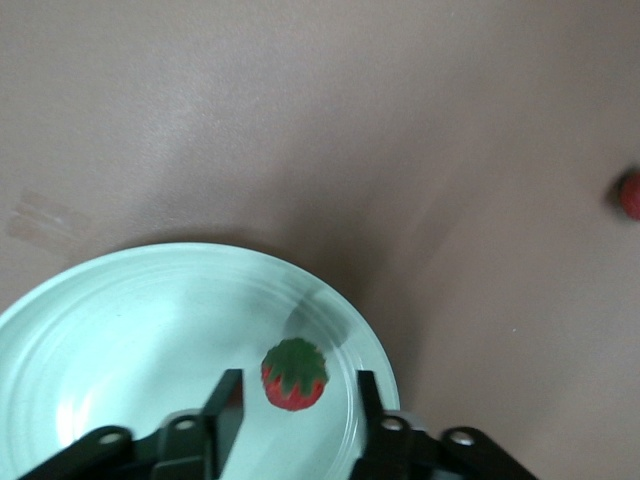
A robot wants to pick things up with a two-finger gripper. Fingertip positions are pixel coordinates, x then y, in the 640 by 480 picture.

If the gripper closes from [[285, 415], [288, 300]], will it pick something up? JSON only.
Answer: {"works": true}

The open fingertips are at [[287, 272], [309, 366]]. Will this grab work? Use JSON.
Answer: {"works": false, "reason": "finger_hits_object"}

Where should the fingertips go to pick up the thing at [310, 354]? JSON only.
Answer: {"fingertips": [[238, 370], [342, 347]]}

